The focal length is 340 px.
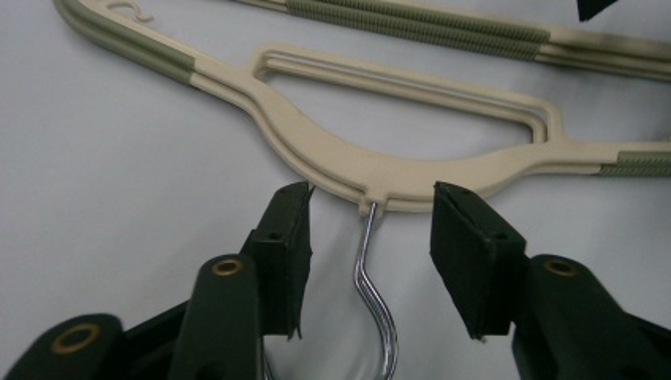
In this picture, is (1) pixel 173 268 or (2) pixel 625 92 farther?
(2) pixel 625 92

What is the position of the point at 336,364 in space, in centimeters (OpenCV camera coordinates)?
(0.0, 6.3, 12.3)

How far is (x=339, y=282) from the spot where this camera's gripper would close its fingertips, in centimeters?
3.8

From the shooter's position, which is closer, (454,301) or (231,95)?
(454,301)

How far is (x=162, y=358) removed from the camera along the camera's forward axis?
64 mm

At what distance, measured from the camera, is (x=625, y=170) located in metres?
0.163

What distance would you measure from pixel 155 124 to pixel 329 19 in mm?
117

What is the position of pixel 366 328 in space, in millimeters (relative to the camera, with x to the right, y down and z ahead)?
(11, 52, 129)

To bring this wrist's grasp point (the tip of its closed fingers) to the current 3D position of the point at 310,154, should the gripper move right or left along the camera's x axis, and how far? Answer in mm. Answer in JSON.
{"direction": "left", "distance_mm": 21}

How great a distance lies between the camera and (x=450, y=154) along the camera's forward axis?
6.56 inches

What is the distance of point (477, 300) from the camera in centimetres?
7.7

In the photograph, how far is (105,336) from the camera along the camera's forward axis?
5.6cm

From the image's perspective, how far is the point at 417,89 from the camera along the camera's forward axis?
18.1cm

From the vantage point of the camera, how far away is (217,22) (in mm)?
201

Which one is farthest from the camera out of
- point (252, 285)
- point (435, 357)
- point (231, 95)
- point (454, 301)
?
point (231, 95)

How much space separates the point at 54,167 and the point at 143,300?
7.8cm

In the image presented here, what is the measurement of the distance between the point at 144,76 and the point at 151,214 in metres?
0.081

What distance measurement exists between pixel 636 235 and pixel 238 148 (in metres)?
0.185

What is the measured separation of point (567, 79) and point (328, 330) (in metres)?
0.189

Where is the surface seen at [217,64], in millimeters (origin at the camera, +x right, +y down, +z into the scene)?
(-60, -64, 173)

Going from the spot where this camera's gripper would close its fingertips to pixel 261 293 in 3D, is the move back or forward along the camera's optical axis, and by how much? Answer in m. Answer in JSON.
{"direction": "back", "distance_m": 0.038}

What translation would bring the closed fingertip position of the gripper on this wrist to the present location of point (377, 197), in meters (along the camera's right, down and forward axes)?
(0.008, -0.004, 0.034)

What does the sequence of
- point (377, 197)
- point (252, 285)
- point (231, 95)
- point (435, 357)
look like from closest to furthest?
point (252, 285), point (435, 357), point (377, 197), point (231, 95)

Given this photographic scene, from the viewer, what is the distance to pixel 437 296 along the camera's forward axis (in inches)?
5.33

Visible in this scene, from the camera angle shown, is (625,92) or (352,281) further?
(625,92)

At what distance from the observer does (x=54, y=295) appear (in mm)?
128

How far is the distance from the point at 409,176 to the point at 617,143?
0.340 ft
